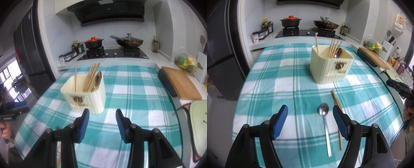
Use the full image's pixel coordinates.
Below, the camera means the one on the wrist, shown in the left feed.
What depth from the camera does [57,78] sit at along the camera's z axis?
0.84 meters

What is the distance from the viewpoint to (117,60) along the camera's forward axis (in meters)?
0.63

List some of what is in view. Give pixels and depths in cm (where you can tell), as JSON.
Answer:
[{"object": "cream ribbed utensil holder", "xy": [85, 95], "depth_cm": 25.8}, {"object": "teal checked tablecloth", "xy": [136, 93], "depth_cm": 38.4}, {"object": "orange lid", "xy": [93, 39], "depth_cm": 78.1}, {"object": "stove", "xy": [112, 54], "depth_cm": 78.2}, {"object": "lidded wok", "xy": [129, 42], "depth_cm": 63.5}, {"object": "wooden cutting board", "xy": [181, 82]}]

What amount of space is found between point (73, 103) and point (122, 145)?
9.54 inches

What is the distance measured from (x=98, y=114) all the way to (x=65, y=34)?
1.13 metres

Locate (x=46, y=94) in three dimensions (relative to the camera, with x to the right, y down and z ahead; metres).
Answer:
(-0.430, 0.037, 0.499)

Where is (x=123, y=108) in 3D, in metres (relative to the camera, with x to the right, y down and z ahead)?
(0.089, 0.084, 0.327)

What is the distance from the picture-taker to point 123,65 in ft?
2.07

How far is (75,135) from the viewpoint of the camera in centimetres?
6.5

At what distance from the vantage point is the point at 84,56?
0.87 metres

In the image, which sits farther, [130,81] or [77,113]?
[130,81]

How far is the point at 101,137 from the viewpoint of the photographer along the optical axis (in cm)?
24.3

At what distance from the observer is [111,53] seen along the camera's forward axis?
81.3 cm

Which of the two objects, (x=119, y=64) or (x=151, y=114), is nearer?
(x=151, y=114)

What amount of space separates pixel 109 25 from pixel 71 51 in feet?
2.12

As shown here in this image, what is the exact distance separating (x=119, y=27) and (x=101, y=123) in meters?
1.16

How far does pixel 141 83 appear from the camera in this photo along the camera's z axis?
438 millimetres

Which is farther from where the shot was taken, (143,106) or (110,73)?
(110,73)
